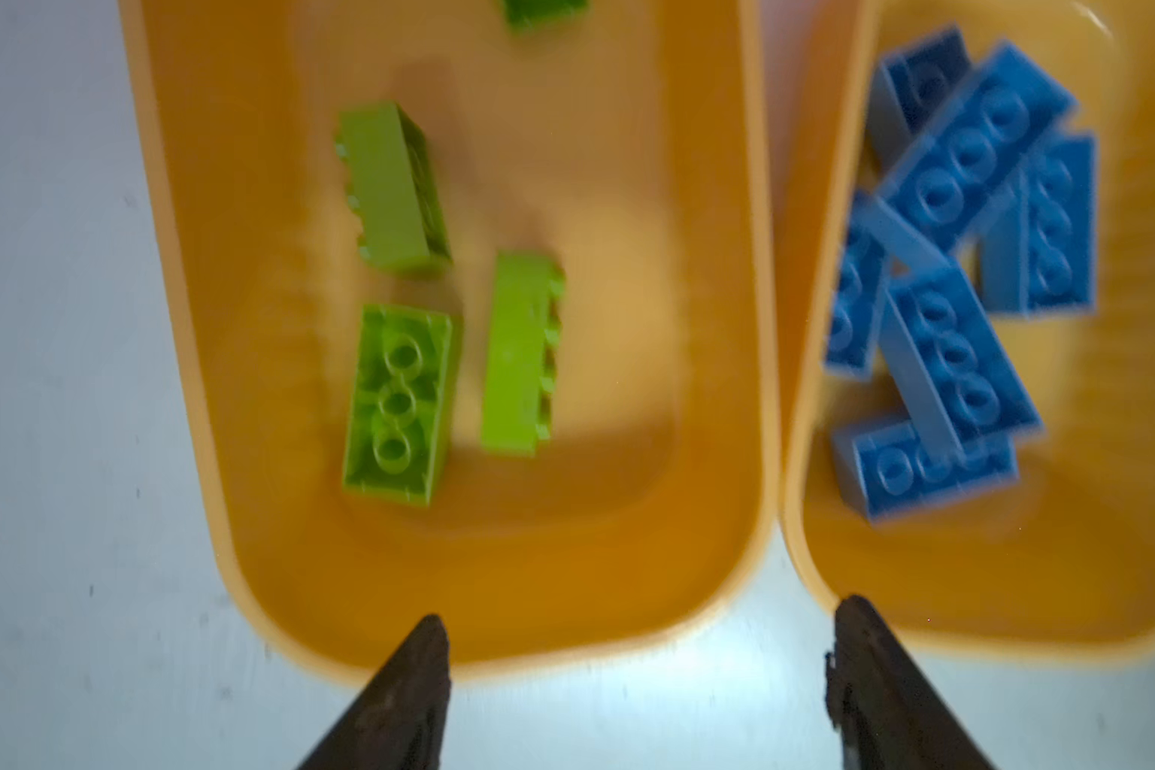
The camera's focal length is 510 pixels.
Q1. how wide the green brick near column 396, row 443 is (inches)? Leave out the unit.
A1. 1.4

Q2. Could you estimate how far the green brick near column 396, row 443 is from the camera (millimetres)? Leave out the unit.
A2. 185

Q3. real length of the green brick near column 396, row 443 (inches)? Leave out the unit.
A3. 2.5

